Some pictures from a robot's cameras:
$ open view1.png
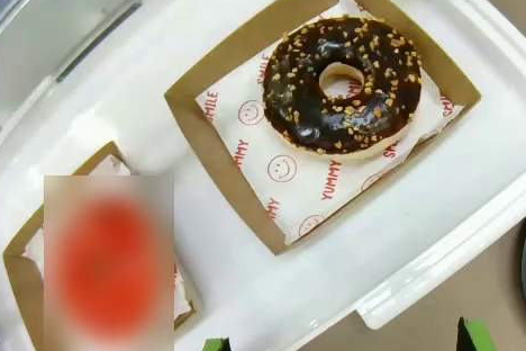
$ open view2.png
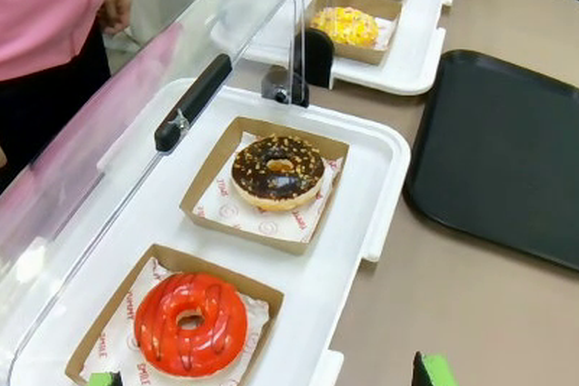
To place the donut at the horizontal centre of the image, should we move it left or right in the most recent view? right
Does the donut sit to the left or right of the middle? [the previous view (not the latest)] right
